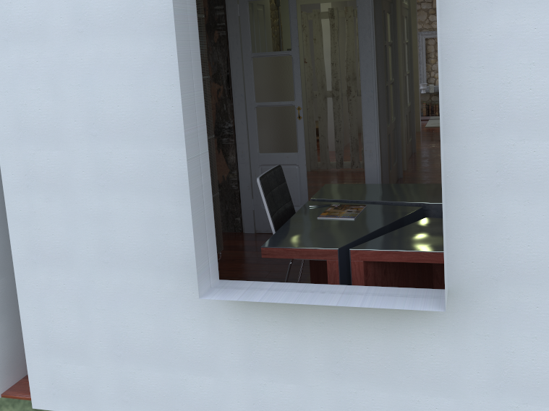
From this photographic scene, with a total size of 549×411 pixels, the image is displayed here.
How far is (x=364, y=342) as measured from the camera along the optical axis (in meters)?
2.64

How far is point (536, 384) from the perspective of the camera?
2471 millimetres

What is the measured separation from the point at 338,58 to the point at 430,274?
505cm

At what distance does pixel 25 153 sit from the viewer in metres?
2.91

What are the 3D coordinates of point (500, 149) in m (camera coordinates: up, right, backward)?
(0.20, 0.82, -2.29)

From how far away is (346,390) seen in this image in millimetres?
2721

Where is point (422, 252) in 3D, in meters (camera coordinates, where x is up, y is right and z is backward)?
(-0.22, 0.69, -3.02)

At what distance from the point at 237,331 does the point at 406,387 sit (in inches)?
28.8

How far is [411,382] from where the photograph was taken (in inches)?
103

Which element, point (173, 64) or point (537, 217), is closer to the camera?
point (537, 217)

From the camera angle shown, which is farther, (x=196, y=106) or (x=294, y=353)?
(x=294, y=353)

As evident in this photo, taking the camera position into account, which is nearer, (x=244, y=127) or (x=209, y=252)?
(x=209, y=252)

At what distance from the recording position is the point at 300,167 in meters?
5.57

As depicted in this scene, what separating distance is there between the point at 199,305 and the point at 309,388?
0.58 meters

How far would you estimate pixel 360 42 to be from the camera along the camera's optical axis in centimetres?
513

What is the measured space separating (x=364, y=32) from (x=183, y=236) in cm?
301

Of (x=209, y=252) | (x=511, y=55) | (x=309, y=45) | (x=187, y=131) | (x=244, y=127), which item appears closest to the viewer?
(x=511, y=55)

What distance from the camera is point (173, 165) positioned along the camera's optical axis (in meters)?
2.70

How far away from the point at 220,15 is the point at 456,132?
11.9ft

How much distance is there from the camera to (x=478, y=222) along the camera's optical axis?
2381 millimetres

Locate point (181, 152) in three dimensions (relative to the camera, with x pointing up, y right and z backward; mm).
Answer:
(221, -386, -2676)

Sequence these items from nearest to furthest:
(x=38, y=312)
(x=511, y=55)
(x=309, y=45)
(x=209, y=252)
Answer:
(x=511, y=55) < (x=209, y=252) < (x=38, y=312) < (x=309, y=45)

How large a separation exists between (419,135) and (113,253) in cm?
882
